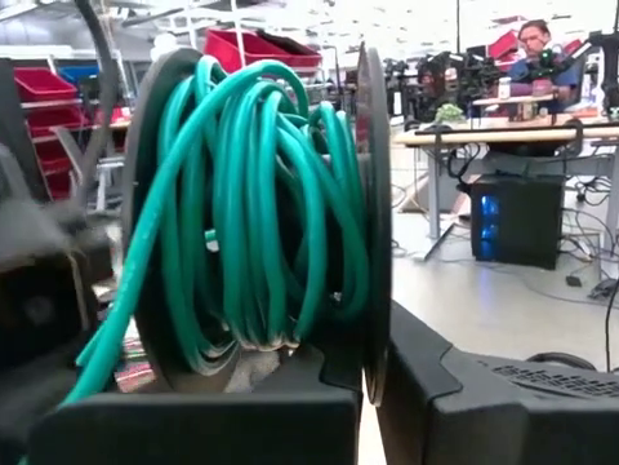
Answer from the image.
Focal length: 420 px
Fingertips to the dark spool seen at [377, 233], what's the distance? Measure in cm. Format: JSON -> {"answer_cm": 3.3}
